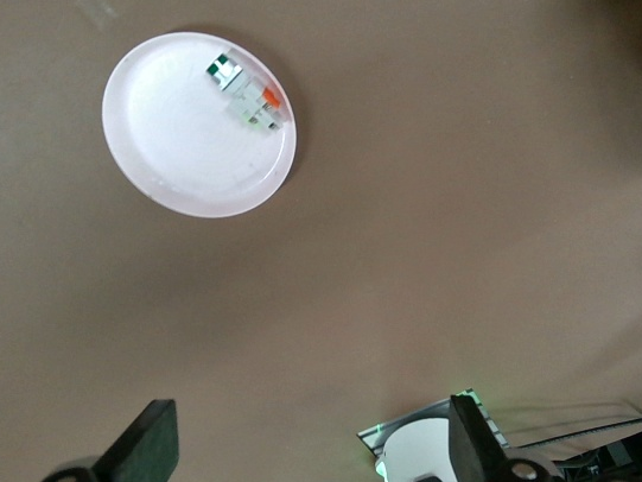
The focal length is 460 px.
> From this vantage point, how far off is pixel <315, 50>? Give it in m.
About 0.430 meters
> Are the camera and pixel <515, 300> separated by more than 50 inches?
No
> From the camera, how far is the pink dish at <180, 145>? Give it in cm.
About 47.6 centimeters
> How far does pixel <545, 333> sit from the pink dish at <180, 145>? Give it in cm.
About 51.8 centimeters
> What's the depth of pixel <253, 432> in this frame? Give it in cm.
About 71.0 centimeters
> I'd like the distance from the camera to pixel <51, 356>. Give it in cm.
About 62.8 centimeters
